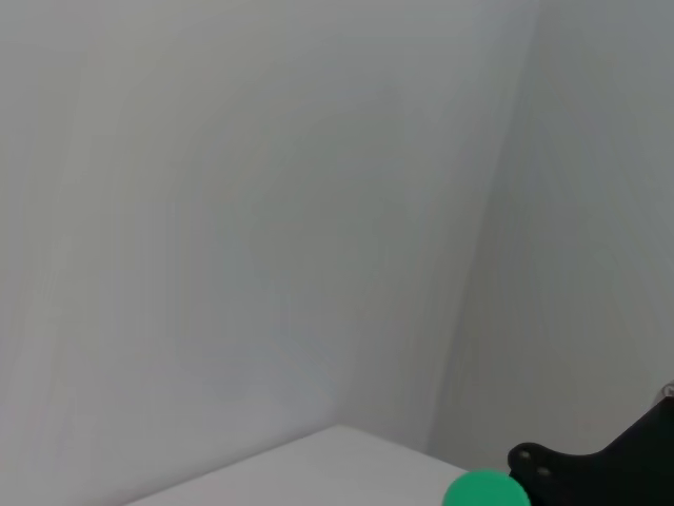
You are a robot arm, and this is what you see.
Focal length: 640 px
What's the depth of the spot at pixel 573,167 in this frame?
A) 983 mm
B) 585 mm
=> A
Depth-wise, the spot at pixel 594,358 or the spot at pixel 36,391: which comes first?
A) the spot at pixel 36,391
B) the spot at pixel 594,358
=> A
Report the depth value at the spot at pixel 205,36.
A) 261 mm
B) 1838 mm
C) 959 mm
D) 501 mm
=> D
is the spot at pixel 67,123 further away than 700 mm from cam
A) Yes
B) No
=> B
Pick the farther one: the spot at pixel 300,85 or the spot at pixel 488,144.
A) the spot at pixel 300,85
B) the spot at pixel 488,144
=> B
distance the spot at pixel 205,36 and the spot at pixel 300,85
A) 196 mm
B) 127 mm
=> B
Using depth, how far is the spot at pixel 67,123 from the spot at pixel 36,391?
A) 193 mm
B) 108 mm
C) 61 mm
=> A
